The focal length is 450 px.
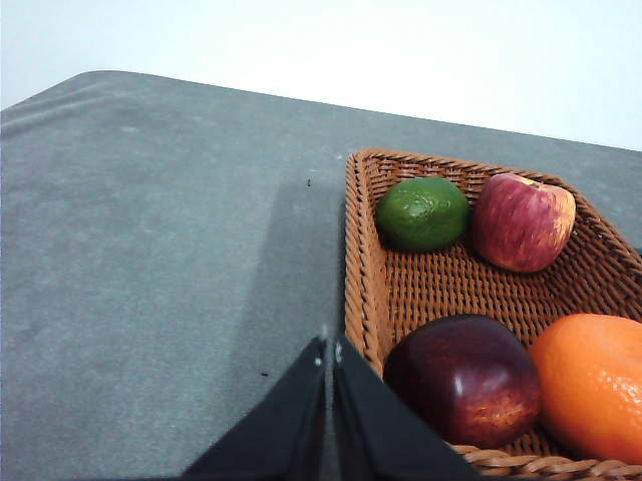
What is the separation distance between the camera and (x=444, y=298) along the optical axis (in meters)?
0.32

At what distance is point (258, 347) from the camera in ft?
0.90

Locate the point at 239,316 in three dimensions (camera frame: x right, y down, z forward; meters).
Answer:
(-0.061, 0.050, 0.295)

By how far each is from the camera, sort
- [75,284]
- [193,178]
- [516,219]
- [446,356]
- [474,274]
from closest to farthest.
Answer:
[446,356] < [75,284] < [516,219] < [474,274] < [193,178]

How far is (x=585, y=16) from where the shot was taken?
0.64 metres

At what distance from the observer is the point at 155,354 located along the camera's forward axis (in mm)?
260

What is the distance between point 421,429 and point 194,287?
0.26 metres

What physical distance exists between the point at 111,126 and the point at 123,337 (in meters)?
0.34

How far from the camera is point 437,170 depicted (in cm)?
40.3

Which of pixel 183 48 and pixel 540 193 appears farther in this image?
pixel 183 48

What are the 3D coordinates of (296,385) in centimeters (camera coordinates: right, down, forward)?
(-0.8, 3.1, 9.7)

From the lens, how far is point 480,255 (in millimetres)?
358

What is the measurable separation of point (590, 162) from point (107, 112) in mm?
652

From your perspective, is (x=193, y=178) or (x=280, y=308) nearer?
(x=280, y=308)

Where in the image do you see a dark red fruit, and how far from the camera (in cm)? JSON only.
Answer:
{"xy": [463, 379], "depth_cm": 19.1}

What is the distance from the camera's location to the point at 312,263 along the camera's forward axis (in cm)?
35.5

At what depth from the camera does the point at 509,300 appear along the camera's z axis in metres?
0.33

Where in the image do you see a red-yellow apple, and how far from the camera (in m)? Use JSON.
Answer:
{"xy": [522, 221], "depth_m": 0.326}

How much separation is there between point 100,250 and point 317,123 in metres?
0.38

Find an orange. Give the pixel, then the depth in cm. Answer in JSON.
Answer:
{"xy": [592, 385], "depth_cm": 20.6}
